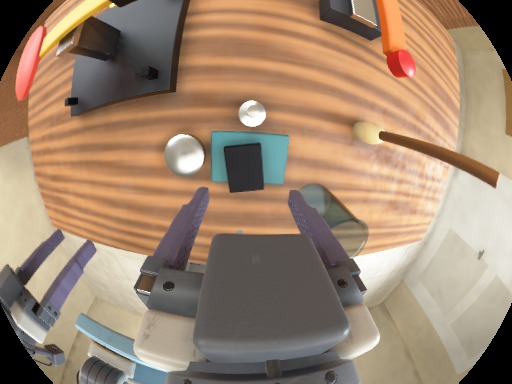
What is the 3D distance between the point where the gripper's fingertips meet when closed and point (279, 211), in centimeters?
17.4

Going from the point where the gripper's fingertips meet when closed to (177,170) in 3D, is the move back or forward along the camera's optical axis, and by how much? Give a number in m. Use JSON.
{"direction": "forward", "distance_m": 0.092}

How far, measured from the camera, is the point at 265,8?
166mm

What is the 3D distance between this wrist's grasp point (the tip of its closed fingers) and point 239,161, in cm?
10.9

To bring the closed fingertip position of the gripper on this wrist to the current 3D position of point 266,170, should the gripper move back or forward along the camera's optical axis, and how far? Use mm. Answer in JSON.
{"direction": "forward", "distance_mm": 117}

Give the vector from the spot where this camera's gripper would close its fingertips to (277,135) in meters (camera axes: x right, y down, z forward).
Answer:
(0.042, -0.096, 0.094)

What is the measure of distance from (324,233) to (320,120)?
0.230 m

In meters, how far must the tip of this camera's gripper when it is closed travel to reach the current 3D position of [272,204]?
0.160

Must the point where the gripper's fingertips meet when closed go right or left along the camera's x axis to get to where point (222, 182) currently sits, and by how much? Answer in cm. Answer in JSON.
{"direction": "left", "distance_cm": 5.2}

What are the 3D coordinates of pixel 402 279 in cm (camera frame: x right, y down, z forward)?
(298.4, 178.2, 215.8)

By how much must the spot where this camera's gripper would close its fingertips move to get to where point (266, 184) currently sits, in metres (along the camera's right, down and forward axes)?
(0.026, -0.018, 0.136)

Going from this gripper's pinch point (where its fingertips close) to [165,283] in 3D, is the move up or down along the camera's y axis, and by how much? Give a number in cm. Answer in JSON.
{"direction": "down", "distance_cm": 3.0}

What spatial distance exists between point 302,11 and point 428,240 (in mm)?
3441

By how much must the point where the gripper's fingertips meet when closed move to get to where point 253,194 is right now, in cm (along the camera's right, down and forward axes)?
(0.2, 0.1, 14.3)

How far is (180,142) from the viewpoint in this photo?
0.794ft

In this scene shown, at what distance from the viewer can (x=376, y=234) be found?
1.273 ft

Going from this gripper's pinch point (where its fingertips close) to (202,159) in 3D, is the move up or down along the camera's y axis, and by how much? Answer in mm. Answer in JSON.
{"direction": "up", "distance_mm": 57}

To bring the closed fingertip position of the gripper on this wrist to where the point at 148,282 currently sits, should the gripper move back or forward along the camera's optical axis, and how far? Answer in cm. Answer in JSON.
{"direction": "back", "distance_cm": 11.3}

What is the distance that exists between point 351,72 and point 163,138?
366mm

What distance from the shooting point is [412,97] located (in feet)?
0.758
